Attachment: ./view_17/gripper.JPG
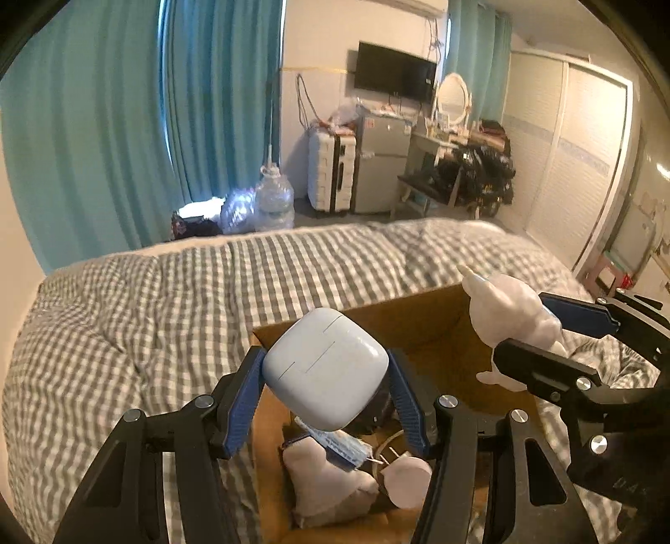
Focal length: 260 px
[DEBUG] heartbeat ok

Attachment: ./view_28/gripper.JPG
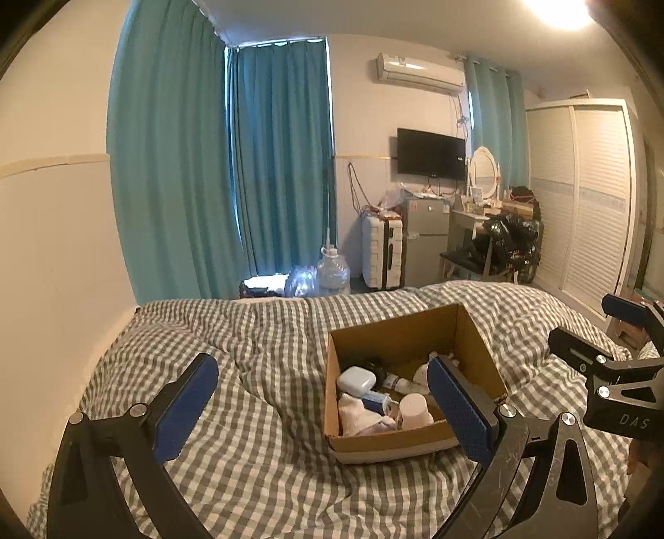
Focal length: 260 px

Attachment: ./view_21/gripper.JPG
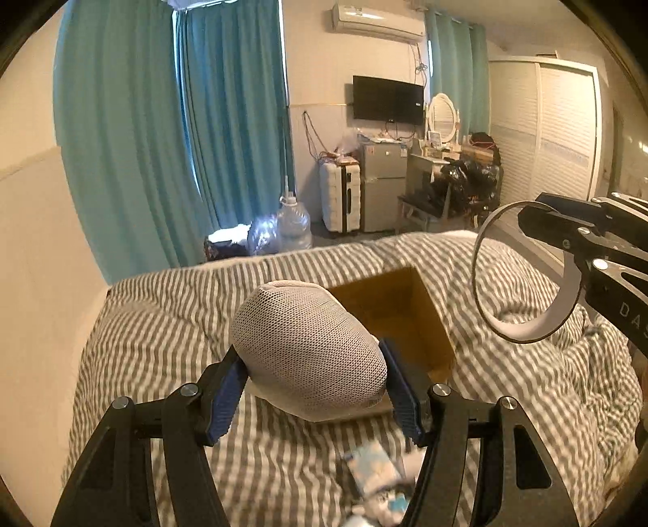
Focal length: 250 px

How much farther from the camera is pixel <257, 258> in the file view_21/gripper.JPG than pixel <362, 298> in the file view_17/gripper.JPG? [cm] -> 34.6
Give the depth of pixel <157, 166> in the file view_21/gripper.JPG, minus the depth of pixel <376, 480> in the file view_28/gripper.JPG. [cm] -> 90.1
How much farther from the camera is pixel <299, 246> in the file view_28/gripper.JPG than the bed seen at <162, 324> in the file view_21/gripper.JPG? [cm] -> 196.1
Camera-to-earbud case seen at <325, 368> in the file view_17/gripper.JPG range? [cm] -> 10.2
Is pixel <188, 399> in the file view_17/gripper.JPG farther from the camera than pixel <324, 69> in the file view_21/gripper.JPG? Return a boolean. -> false
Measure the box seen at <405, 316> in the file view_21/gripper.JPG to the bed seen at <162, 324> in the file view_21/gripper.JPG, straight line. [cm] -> 47.6
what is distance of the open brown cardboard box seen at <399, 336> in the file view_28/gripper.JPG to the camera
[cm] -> 40.8
